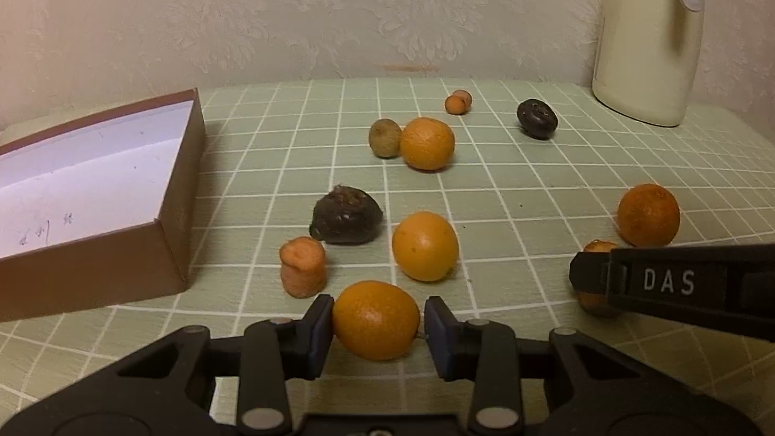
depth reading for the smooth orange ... 139 millimeters
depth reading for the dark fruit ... 213 millimeters
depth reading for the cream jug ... 318 millimeters
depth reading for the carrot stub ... 180 millimeters
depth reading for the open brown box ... 266 millimeters
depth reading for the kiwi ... 288 millimeters
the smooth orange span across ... 32 millimeters
